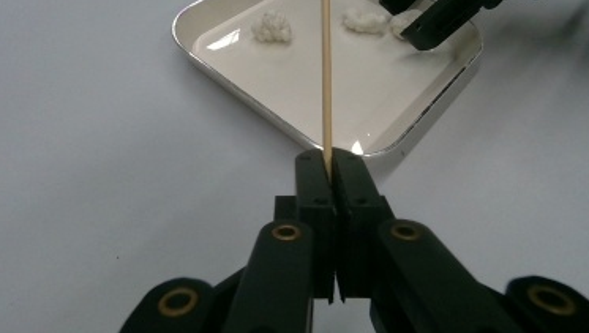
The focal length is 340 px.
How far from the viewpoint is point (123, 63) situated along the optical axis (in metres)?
0.202

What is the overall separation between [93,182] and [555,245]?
0.215 meters

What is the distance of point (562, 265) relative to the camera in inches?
6.02

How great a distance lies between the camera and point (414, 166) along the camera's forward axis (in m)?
0.177

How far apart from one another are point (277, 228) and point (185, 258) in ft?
0.283

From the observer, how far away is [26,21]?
218 mm

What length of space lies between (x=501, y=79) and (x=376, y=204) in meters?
0.194

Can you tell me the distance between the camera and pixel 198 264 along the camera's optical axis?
14.2 centimetres

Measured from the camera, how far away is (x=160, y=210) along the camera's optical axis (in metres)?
0.154

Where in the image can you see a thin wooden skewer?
[324, 63]

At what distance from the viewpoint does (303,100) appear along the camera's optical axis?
19.4 cm

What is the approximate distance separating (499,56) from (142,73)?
0.232 metres

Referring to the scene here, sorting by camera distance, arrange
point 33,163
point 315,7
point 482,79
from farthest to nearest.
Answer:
point 315,7 > point 482,79 > point 33,163

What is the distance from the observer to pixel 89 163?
16.4 centimetres

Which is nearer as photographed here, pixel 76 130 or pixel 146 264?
pixel 146 264

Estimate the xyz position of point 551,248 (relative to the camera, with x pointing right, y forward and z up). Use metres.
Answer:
(0.117, 0.157, -0.037)

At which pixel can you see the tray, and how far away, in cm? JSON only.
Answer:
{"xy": [220, 76], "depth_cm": 17.7}

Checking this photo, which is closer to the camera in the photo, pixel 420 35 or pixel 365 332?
pixel 365 332

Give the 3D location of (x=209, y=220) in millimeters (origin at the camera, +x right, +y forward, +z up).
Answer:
(-38, 153, -24)
